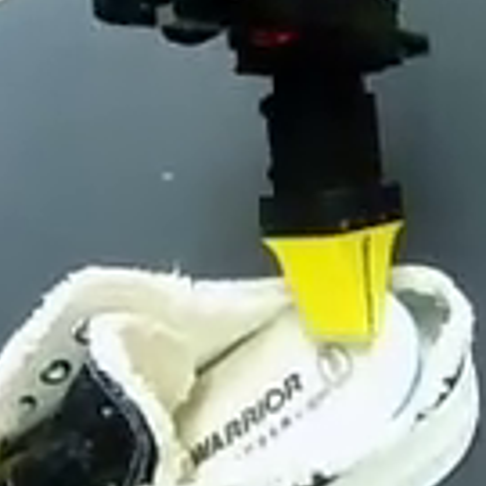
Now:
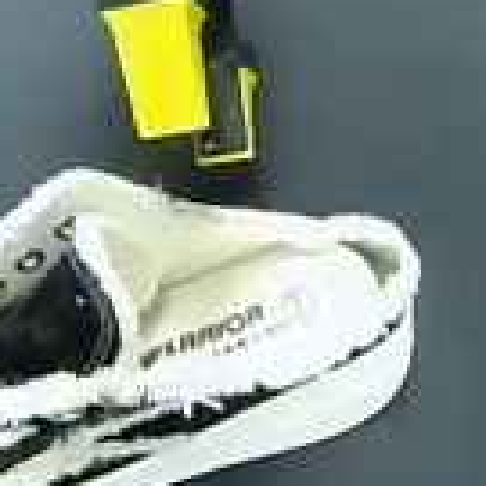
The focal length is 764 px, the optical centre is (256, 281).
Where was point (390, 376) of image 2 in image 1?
[457, 434]
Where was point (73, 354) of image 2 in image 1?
[110, 470]
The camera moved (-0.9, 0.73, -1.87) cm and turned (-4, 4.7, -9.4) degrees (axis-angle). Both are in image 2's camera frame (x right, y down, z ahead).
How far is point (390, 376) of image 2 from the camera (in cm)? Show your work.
Match in image 1: (457, 434)
Lens distortion: too large to triangulate
Estimated depth ≈ 28.9 cm
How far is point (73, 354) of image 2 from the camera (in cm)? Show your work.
Match in image 1: (110, 470)
Lens distortion: too large to triangulate
Estimated depth ≈ 22.4 cm
